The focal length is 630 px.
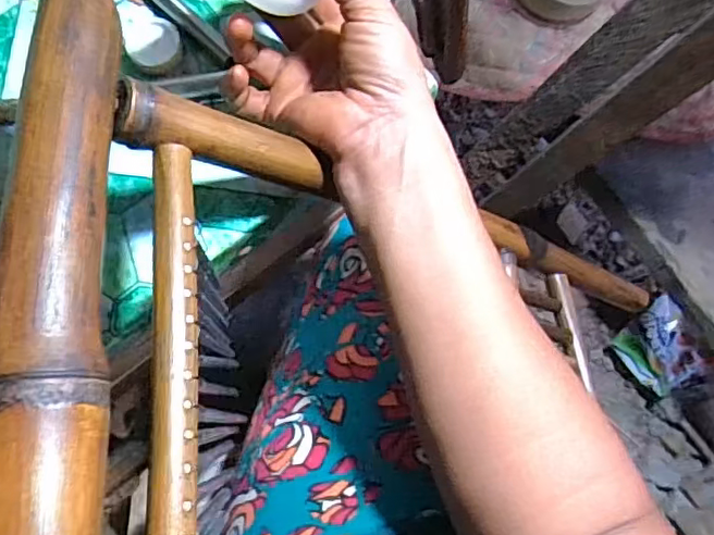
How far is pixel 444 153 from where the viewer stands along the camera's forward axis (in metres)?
0.317

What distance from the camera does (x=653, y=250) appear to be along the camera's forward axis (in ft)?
2.378

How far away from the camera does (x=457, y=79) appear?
31.56 inches

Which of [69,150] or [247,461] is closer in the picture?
[69,150]

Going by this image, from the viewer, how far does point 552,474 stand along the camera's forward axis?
293 millimetres

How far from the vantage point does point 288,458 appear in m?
0.408

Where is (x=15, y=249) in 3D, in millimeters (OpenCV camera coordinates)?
(-113, -6, 204)

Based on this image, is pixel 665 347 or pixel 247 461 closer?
pixel 247 461

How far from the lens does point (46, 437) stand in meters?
0.184

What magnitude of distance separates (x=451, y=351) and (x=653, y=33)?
0.372 meters

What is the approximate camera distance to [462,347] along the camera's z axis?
0.304 metres

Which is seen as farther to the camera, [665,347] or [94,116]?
[665,347]

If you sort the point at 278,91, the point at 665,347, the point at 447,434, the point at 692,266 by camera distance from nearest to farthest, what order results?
the point at 447,434 < the point at 278,91 < the point at 692,266 < the point at 665,347

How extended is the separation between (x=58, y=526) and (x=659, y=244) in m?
0.694

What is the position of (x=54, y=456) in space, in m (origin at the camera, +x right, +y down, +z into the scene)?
(-0.089, 0.056, 0.184)

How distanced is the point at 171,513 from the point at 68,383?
0.205ft

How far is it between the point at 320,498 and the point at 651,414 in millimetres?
714

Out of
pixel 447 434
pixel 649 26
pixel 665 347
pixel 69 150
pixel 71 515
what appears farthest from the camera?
pixel 665 347

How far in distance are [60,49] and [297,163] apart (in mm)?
122

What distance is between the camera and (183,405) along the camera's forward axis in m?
0.237

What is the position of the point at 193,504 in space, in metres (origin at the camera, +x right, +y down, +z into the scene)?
(-0.058, 0.084, 0.225)

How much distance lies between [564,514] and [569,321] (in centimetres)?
22.8

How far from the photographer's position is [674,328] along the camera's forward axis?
0.949 metres
